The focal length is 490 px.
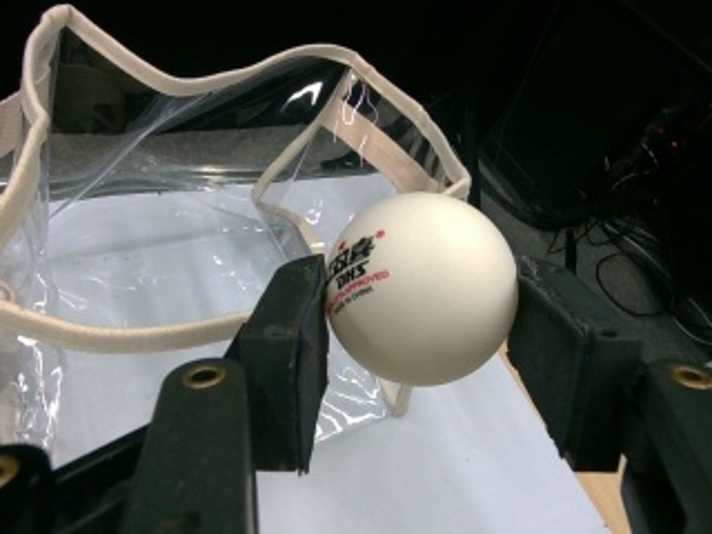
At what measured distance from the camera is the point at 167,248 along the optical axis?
418 millimetres

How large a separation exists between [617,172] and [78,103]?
1.75 m

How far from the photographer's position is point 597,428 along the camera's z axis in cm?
6.9

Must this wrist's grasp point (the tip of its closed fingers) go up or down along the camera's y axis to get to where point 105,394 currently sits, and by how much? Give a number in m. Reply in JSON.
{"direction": "down", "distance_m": 0.080}

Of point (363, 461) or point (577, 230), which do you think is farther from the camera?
point (577, 230)

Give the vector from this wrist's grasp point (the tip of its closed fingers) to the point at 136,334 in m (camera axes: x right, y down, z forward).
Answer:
(-0.075, 0.012, 0.025)

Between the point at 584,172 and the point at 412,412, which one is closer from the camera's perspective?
the point at 412,412

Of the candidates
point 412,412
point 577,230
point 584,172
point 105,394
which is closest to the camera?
point 105,394

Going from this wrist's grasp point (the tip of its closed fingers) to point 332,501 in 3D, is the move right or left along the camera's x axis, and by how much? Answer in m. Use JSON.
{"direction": "left", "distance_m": 0.030}

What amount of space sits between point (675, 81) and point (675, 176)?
34.7cm

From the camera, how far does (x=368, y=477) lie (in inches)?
13.43

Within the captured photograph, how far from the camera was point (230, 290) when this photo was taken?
40.8cm

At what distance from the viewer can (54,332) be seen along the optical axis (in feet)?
0.43

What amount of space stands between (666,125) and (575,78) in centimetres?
47.7

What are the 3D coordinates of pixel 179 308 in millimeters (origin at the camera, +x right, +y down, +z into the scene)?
(-138, 32, 386)

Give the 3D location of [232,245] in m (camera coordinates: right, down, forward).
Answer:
(-0.110, -0.019, 0.439)

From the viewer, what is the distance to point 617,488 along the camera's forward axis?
38.8 centimetres

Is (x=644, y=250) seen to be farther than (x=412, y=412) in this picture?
Yes

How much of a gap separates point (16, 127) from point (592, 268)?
163.0 centimetres

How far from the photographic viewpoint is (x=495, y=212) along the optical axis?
162.3 cm

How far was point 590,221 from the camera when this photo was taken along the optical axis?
1.69 meters

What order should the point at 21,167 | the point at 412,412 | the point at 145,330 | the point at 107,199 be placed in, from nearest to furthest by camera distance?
the point at 145,330, the point at 21,167, the point at 412,412, the point at 107,199

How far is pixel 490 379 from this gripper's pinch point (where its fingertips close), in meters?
0.34

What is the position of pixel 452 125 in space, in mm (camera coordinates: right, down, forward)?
(293, -425, 1441)

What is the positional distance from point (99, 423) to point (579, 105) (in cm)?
144.6

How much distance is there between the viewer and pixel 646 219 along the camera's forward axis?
180.1cm

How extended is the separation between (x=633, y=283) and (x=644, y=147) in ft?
1.52
